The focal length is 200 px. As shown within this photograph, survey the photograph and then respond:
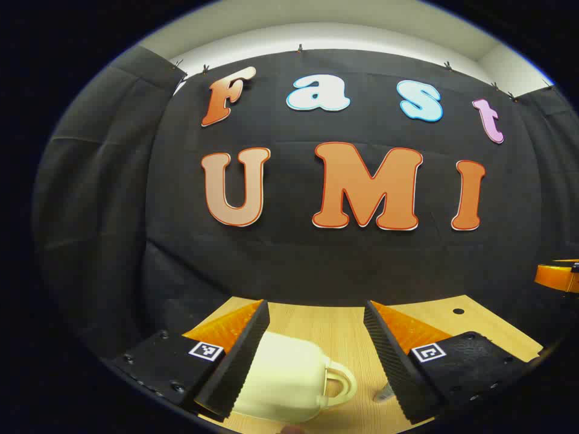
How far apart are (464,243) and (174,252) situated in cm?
130.5

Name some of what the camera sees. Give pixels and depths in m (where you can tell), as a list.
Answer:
- small cream suitcase [289, 380]
- wooden table [324, 328]: 0.547 m

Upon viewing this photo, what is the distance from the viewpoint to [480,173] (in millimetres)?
411

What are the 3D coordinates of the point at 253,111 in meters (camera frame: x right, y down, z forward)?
(-0.157, -0.469, 0.648)

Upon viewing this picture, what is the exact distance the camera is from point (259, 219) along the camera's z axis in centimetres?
73.3

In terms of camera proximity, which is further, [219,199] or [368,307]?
[219,199]

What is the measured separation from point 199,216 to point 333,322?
0.73 m

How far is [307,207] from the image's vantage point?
676 millimetres

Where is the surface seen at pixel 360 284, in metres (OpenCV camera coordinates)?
(0.276, 0.308, 0.683)

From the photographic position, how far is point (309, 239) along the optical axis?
0.70m

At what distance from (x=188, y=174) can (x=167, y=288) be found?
2.196 feet

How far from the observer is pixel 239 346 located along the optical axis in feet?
0.25

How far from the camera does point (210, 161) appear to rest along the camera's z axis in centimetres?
73.2

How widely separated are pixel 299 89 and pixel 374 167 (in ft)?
1.46

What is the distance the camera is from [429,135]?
0.48 m

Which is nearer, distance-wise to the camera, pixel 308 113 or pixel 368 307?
pixel 368 307

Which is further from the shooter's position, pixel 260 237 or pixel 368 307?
pixel 260 237

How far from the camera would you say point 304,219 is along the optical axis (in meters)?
0.69
